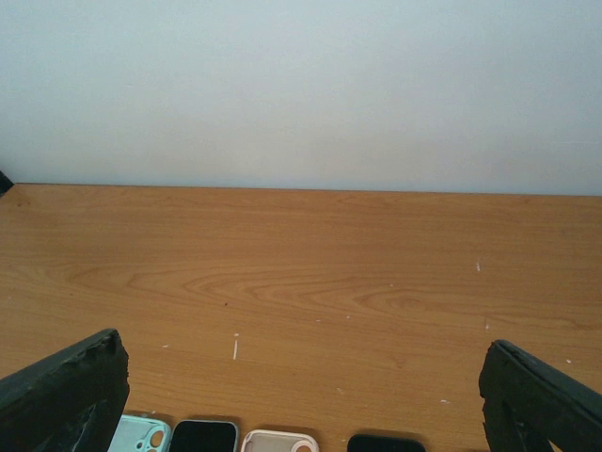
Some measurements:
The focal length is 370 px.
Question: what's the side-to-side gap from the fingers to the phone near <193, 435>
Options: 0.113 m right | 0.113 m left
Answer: 0.113 m left

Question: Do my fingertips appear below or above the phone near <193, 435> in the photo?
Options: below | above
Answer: above

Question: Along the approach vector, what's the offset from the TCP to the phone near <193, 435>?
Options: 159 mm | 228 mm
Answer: 159 mm

